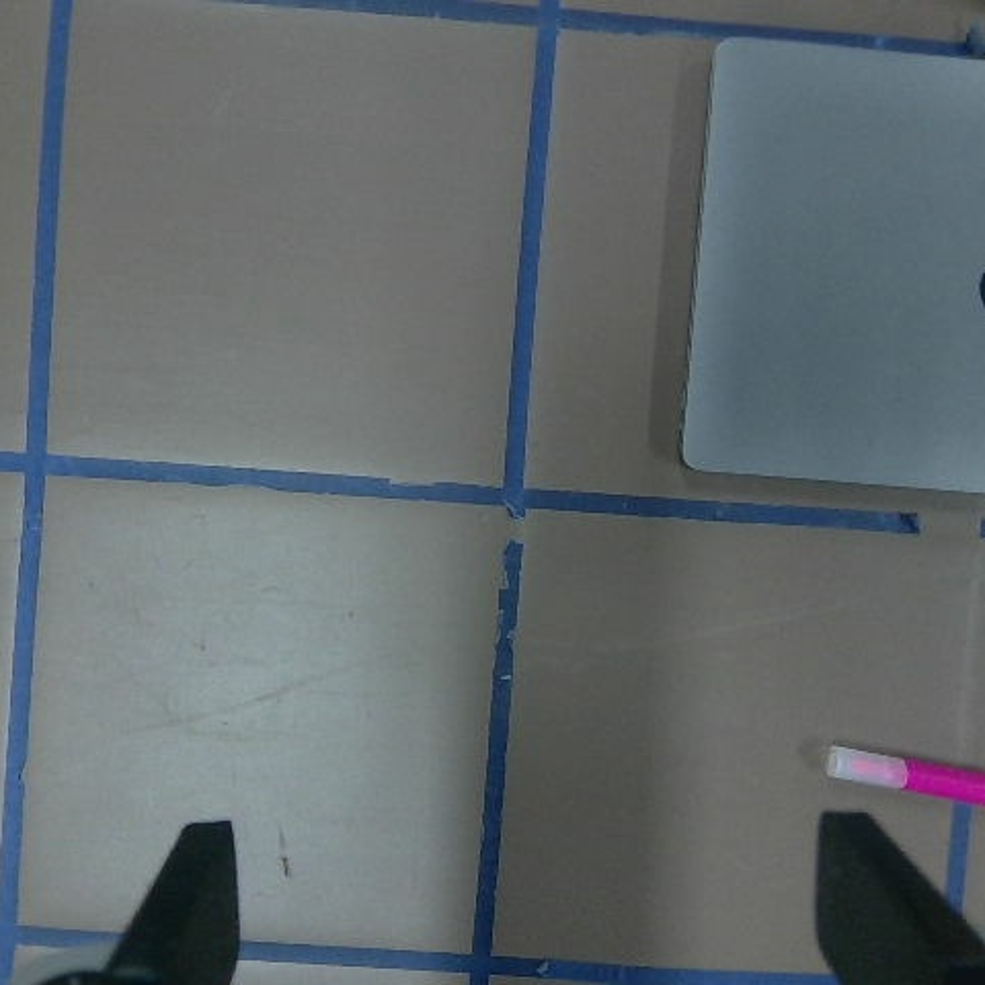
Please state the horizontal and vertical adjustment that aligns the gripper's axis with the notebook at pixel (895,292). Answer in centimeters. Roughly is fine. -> 21 centimeters right / 13 centimeters up
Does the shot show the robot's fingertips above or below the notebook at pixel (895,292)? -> below
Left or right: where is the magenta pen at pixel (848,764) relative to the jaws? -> right
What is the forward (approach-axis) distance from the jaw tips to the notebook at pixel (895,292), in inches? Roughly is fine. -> 13 inches
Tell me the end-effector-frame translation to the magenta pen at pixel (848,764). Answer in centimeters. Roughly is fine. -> 19 centimeters right / 11 centimeters down / 31 centimeters forward
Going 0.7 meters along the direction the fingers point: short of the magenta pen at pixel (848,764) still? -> no
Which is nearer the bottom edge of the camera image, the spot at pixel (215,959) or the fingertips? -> the spot at pixel (215,959)
